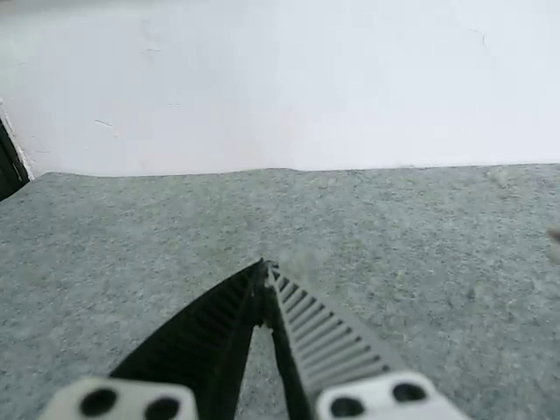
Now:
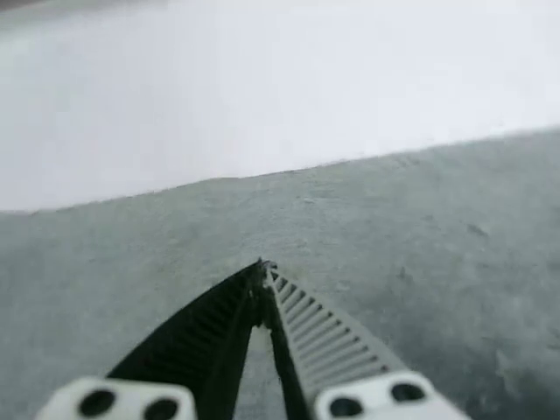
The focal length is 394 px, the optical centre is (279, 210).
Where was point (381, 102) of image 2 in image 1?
[461, 110]
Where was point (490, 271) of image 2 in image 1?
out of view
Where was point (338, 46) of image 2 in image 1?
[425, 48]
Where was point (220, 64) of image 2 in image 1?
[301, 56]
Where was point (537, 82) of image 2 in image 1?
out of view
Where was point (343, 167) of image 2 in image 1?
[411, 173]
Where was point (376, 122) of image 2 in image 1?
[453, 131]
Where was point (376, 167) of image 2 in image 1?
[447, 177]
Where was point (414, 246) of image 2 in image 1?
[485, 264]
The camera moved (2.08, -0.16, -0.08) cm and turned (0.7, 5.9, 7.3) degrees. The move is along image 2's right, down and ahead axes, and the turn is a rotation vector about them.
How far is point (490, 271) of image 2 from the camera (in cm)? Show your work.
Match in image 1: out of view, so can't triangulate
Depth by eye ≈ 27.3 cm
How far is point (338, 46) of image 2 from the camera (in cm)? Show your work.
Match in image 1: (425, 48)
Lens distortion: small
Without the rotation = (425, 48) rotated by (-0.7, -5.9, -7.3) degrees = (359, 44)
Parallax in x = 359 − 338 = 21 px
Pixels from centre = 359 − 279 = 80 px
Depth = (focal length × move right − pixels from centre × move ahead) ÷ parallax = (394 × 2.08 − 80 × (-0.08)) ÷ 21 = (819.52 − (-6.4)) ÷ 21 = 825.92 ÷ 21 = 39.3 cm
